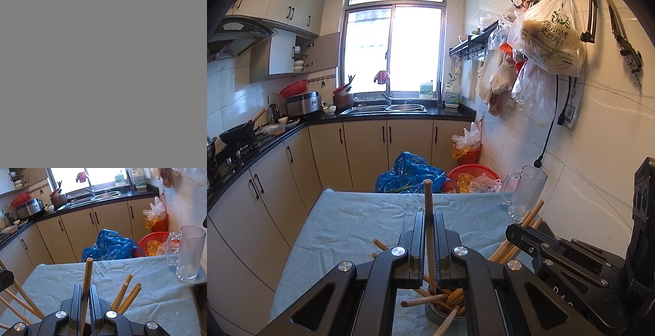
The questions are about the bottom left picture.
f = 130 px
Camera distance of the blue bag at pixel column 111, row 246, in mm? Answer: 729 mm
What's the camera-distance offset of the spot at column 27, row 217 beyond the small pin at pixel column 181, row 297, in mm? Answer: 1093 mm
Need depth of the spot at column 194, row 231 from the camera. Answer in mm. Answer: 315 mm
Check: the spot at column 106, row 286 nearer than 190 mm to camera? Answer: No
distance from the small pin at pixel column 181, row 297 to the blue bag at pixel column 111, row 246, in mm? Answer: 480 mm
